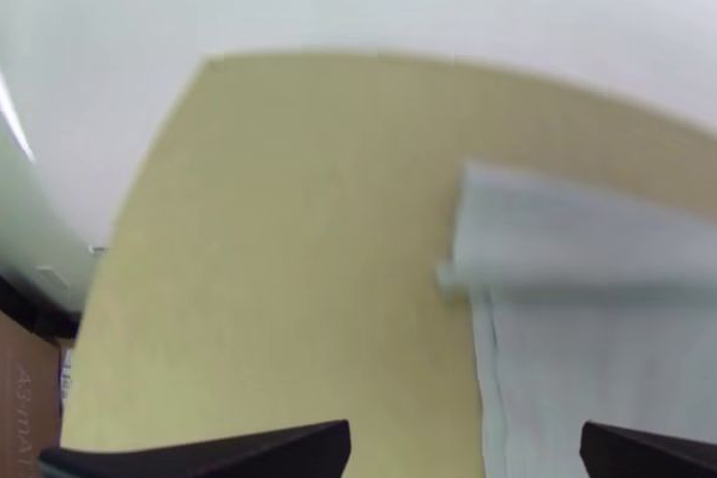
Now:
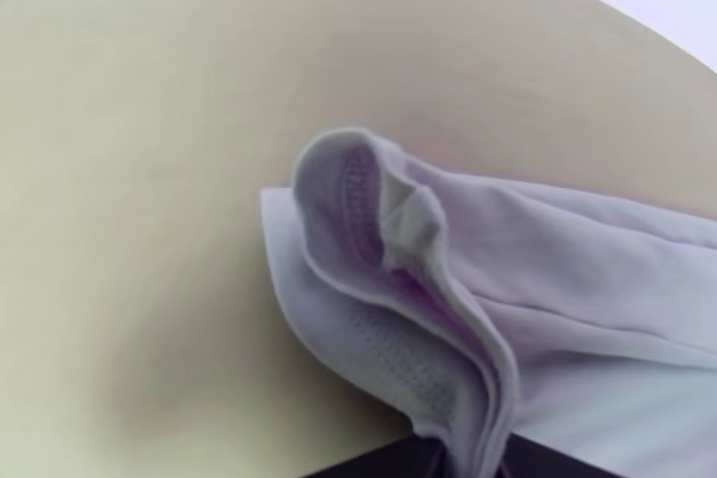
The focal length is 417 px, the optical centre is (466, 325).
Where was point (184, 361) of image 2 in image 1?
[342, 245]
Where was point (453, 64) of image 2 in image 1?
[469, 146]
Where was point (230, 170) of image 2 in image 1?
[368, 185]
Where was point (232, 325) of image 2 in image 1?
[364, 236]
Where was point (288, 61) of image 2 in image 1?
[391, 145]
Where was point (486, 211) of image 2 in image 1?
[474, 205]
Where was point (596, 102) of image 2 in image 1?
[555, 159]
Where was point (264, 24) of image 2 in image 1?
[379, 127]
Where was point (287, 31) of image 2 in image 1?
[390, 131]
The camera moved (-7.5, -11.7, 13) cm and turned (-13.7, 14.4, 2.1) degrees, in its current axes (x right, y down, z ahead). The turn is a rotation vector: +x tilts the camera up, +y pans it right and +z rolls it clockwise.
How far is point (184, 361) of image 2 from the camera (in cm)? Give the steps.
In image 1: (342, 245)
Lens distortion: too large to triangulate
Depth by eye ≈ 8.8 cm
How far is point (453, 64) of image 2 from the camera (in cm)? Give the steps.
In image 1: (469, 146)
Lens distortion: too large to triangulate
Depth by eye ≈ 14.3 cm
